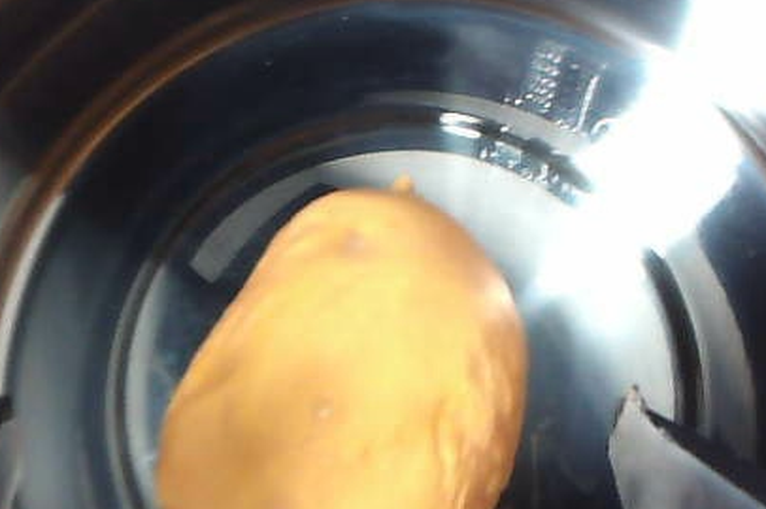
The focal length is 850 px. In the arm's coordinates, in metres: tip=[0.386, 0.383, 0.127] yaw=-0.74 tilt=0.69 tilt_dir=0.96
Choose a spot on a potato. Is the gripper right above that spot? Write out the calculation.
Potato: pixel (342, 428)
Where the gripper would land: (318, 420)
Gap right in the picture ≈ 0.003 m
Gap up in the picture ≈ -0.001 m
Picture right, in the arm's axes = (cos(yaw), sin(yaw)) = (cos(-0.74), sin(-0.74)) = (0.738, -0.674)
Picture up, in the arm's axes = (-sin(yaw), cos(yaw)) = (0.674, 0.738)
Move = gap right × picture right + gap up × picture up = 0.003 × (0.738, -0.674) + (-0.001) × (0.674, 0.738) = (0.002, -0.003) m
Target = tip + move = (0.386, 0.383) + (0.002, -0.003) = (0.388, 0.380) m
Distance to move = √(0.002² + (-0.003)²) = 0.004 m
Lined up (within 0.02 m)? 0.004 < 0.02, so yes
